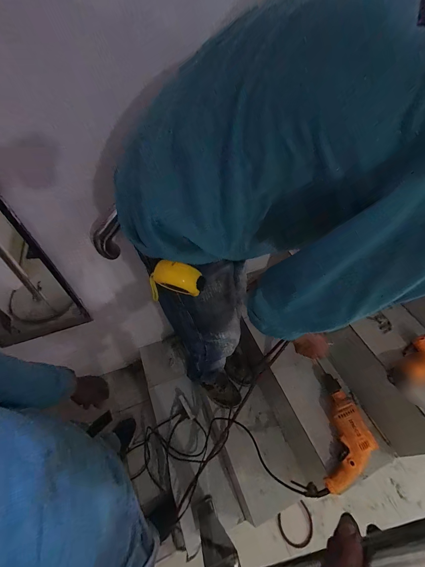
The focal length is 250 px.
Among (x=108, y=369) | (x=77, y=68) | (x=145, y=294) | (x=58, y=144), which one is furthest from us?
(x=108, y=369)

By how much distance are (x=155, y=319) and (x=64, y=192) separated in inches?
27.72

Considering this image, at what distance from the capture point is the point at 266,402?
100.5 cm

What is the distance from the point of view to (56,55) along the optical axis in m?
0.220

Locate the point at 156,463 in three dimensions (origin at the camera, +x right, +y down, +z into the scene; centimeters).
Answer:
(-26.5, 84.6, 116.1)

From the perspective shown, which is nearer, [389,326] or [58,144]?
[58,144]

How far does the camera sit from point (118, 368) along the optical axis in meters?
1.419

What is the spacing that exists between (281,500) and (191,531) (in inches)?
13.50

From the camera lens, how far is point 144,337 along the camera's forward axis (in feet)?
4.167

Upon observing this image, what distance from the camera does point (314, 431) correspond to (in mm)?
814

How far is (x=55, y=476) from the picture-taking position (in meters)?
0.280

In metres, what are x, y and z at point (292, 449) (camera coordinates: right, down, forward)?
(0.298, 0.615, 0.914)

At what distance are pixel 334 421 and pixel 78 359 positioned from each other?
116.0 cm

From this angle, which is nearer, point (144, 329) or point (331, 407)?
point (331, 407)

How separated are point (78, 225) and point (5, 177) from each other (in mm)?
180

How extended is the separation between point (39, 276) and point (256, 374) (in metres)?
1.756

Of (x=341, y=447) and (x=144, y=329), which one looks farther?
(x=144, y=329)

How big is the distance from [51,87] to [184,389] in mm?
1204

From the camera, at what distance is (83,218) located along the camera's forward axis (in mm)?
668

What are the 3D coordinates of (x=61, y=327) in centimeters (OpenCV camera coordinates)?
(-59.8, 17.2, 97.8)

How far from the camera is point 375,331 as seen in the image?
81.0 centimetres

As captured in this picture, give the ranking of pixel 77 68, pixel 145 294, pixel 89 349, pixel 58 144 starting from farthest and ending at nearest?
1. pixel 89 349
2. pixel 145 294
3. pixel 58 144
4. pixel 77 68

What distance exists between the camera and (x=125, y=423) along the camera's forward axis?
4.188ft
